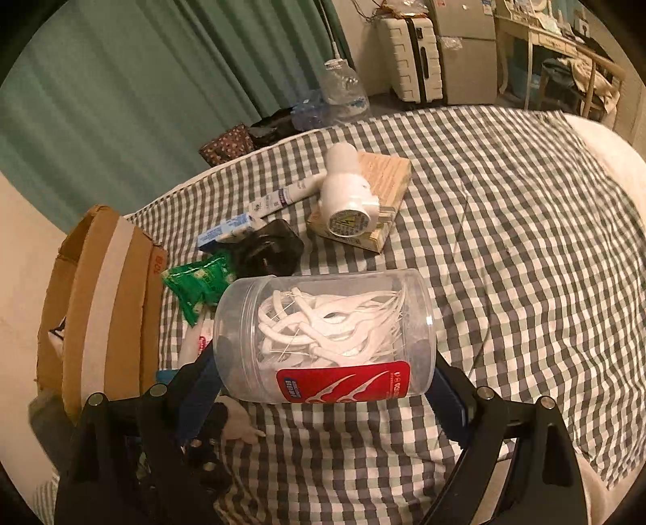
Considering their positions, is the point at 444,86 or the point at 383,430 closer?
the point at 383,430

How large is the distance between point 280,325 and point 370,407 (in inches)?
6.07

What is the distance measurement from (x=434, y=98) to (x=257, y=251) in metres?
1.62

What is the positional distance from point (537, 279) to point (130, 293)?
1.563ft

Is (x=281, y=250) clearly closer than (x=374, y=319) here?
No

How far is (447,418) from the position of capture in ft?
0.23

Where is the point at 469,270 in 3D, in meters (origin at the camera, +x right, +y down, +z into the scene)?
(0.141, 0.000, 0.213)

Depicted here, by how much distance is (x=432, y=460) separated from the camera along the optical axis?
153mm

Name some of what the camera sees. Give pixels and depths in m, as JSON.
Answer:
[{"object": "checked bed", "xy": [525, 250], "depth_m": 0.196}]

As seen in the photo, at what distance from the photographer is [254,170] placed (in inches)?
13.61

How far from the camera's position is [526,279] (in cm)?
18.6

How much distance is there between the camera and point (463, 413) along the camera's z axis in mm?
63

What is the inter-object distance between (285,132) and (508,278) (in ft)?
5.13

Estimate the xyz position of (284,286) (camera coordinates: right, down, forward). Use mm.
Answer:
(-15, 6, 96)

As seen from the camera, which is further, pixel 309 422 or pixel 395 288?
pixel 309 422

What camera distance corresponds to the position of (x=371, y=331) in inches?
3.29

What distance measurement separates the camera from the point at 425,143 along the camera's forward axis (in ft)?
0.95

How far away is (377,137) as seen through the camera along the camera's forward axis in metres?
0.31
